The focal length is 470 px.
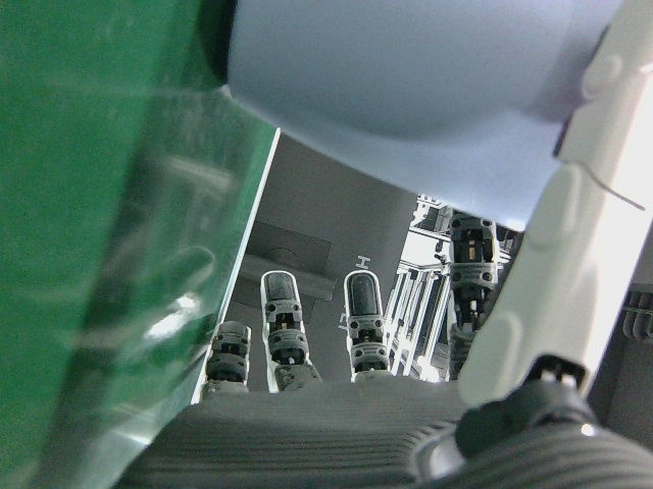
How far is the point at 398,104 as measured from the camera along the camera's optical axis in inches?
3.90

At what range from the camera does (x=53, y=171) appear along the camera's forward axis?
0.204 ft

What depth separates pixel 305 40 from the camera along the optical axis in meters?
0.097

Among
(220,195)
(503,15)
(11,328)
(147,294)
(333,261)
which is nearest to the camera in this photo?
(11,328)

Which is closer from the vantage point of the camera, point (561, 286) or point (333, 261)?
point (561, 286)

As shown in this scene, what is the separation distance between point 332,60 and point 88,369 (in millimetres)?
81

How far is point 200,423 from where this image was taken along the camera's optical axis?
8.9cm

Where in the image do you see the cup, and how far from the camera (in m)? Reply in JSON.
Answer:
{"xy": [408, 71], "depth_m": 0.095}

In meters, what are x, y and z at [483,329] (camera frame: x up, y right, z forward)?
(-0.013, 0.025, 0.077)

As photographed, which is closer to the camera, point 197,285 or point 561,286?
point 561,286

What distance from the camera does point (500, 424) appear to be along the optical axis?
71 millimetres

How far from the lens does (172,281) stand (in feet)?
0.436

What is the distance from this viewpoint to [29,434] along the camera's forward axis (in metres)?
0.082

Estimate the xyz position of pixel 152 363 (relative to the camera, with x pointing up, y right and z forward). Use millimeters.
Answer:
(-34, -52, 140)

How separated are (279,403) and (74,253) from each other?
1.89 inches

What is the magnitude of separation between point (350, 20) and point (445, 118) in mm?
27

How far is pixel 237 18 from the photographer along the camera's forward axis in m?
0.099
